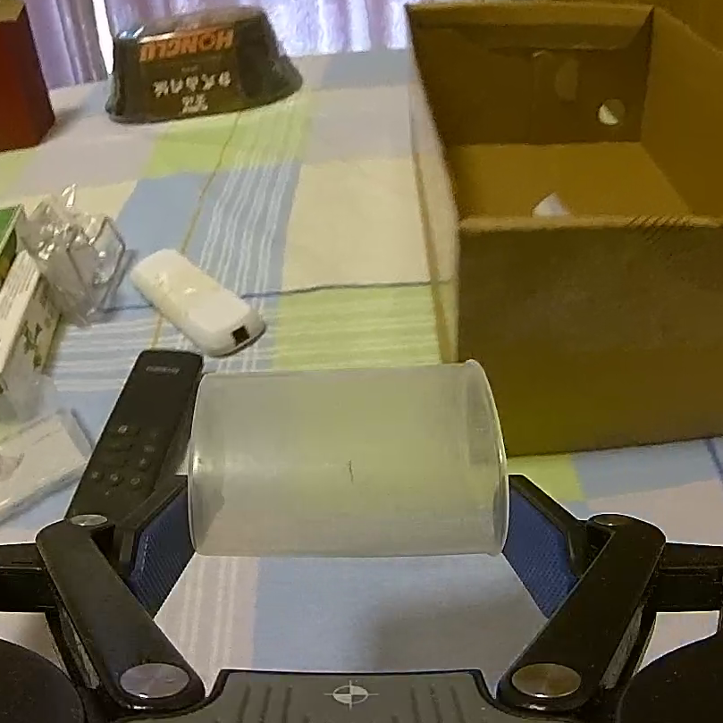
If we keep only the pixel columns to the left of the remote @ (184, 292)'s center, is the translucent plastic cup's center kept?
no
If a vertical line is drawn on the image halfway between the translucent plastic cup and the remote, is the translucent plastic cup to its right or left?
right
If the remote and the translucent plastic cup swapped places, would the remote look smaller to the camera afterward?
no
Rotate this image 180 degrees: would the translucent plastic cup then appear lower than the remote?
no
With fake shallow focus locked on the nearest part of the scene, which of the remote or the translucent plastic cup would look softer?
the remote
